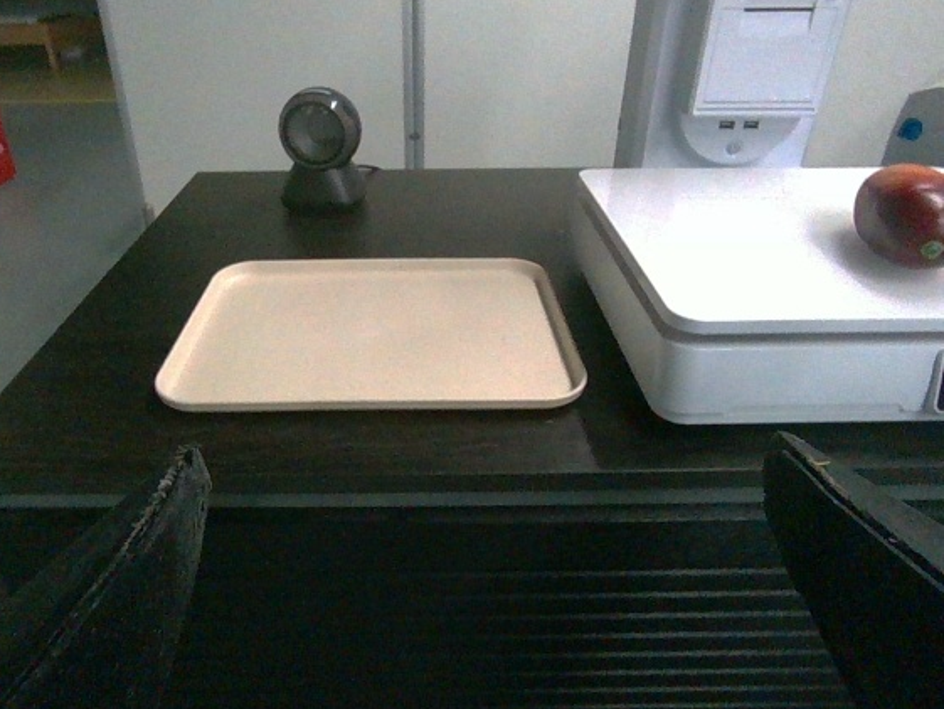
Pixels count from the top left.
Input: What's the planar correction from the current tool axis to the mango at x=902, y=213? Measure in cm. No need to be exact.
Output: It's 29 cm right and 8 cm down.
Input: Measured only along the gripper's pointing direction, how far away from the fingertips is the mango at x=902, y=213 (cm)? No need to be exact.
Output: 31 cm forward.
